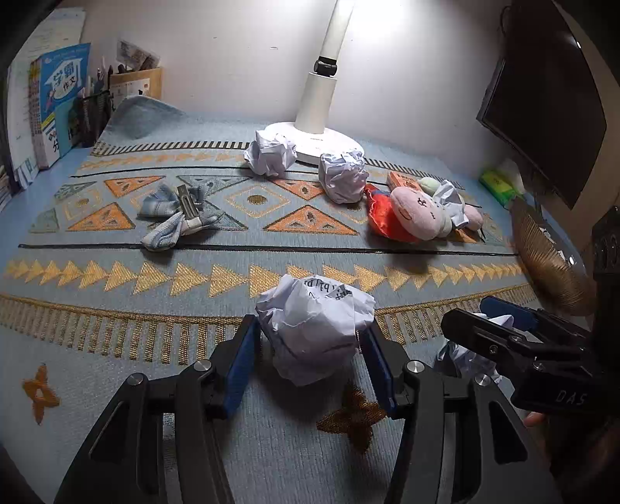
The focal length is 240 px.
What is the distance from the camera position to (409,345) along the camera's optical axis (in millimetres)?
143

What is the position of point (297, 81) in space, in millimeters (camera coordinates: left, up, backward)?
(18, 305, -327)

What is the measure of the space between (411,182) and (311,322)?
0.273m

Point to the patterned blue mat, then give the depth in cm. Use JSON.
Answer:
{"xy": [116, 294], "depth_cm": 11.7}

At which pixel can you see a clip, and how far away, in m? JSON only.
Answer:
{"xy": [178, 211], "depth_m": 0.167}

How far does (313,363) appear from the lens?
3.75 inches

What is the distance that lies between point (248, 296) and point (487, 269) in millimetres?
270

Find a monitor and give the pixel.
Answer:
(543, 108)

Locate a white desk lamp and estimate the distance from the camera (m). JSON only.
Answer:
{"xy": [321, 128], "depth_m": 0.338}

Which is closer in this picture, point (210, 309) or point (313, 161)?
point (210, 309)

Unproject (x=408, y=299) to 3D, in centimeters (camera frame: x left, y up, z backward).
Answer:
(-7.8, -3.1, -17.1)

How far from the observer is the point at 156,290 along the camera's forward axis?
5.07 inches

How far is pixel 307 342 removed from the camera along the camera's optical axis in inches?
3.57

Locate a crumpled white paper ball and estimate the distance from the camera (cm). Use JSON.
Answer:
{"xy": [314, 310], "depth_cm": 9.0}

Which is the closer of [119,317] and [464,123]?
[119,317]

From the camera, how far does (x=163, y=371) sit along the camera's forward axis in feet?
0.321

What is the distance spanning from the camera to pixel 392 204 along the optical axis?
0.188 meters

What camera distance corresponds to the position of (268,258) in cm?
16.8

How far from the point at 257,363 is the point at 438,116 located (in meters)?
0.558

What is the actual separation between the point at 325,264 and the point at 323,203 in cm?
8.1

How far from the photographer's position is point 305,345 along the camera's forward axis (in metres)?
0.091

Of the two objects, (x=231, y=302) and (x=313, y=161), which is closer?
(x=231, y=302)

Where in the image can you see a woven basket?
(543,252)
